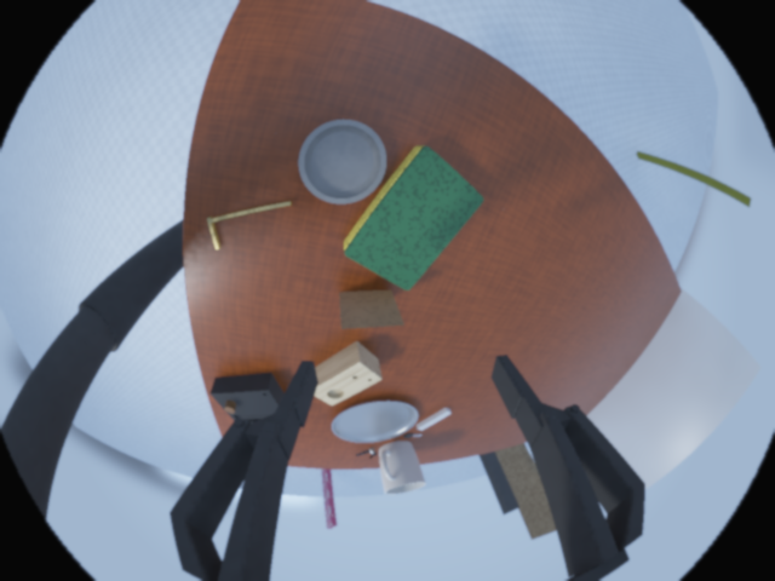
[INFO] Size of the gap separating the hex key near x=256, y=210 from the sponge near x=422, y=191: 0.056 meters
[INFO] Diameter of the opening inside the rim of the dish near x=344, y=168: 0.059 meters
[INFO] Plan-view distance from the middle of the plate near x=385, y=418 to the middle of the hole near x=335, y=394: 0.146 meters
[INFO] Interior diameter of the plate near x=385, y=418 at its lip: 0.141 meters
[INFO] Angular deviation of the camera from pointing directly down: 34°
